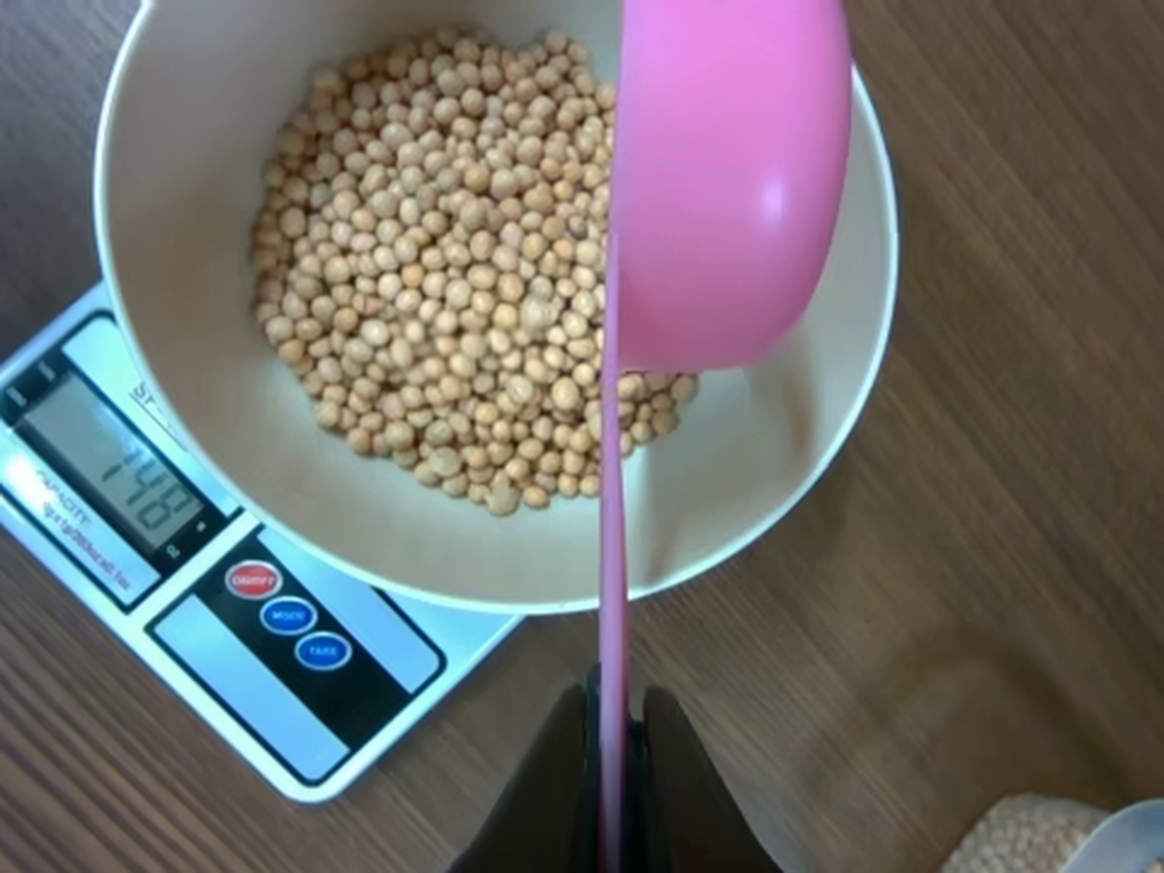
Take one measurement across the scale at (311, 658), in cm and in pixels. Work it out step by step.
Physical size ≈ 15.2 cm
Opposite edges: (25, 346), (415, 720)
Size in the image = sqrt((415 - 25)^2 + (720 - 346)^2) = 540 px
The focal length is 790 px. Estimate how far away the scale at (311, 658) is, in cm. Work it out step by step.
Distance from the camera = focal length * physical size / size in the image = 790 * 15.2 / 540 = 22.2 cm
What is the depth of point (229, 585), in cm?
22.4
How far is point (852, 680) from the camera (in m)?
0.287
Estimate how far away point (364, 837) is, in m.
0.245
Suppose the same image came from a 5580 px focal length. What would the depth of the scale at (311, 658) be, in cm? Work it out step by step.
Distance from the camera = focal length * physical size / size in the image = 5580 * 15.2 / 540 = 157.1 cm
